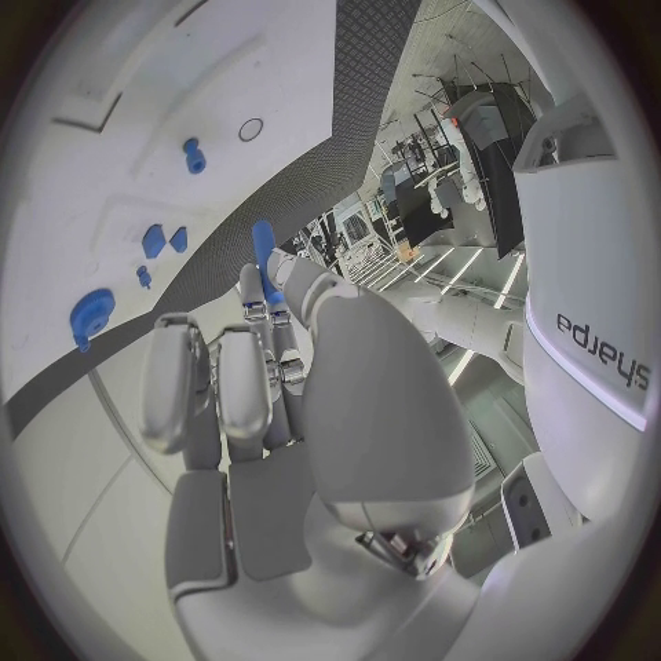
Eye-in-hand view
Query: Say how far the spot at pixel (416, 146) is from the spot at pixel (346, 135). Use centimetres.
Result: 275.2 centimetres
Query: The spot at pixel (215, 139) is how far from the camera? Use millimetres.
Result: 97 millimetres
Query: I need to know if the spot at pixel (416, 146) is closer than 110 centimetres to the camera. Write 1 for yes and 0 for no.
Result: 0
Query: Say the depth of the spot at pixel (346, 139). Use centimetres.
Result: 22.2 centimetres
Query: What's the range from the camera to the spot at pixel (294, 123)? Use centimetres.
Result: 13.6 centimetres
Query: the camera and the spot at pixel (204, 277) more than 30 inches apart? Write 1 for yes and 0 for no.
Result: 0
